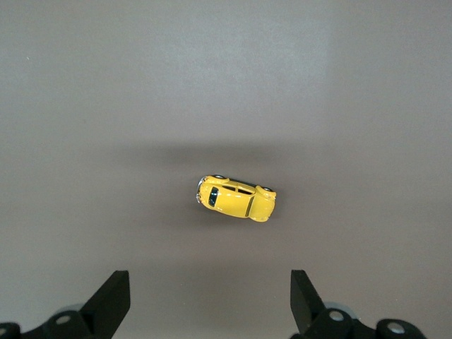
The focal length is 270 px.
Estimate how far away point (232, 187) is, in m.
0.359
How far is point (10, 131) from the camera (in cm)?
36.7
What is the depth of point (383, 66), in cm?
34.9
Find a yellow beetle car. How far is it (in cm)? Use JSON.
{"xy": [231, 197], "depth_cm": 35.5}
